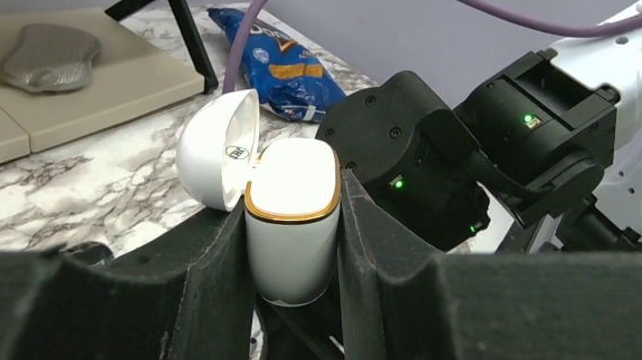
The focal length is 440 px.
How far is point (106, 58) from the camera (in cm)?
57.3
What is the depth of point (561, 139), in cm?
22.6
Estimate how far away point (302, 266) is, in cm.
9.7
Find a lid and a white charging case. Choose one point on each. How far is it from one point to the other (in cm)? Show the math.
Lid: at (217, 147), depth ~ 9.6 cm
White charging case: at (288, 183), depth ~ 10.5 cm
Difference across the image ~ 1.8 cm
Depth difference = 10.5 - 9.6 = 0.9 cm
Straight-line distance = sqrt(difference across the image**2 + depth difference**2) = sqrt(1.8**2 + 0.9**2) = 2.0 cm
